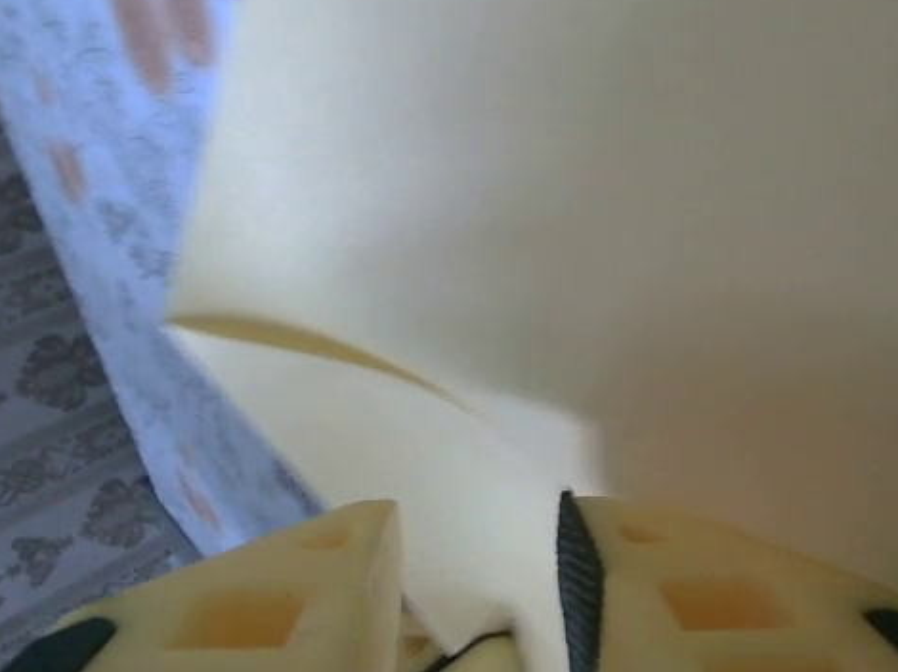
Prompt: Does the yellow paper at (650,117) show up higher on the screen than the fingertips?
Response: Yes.

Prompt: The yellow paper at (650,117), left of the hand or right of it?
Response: Right.

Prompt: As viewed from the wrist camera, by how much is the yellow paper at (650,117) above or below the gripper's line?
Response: Up by 0.050 m.

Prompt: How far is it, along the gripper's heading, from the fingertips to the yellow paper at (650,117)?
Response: 0.011 m.

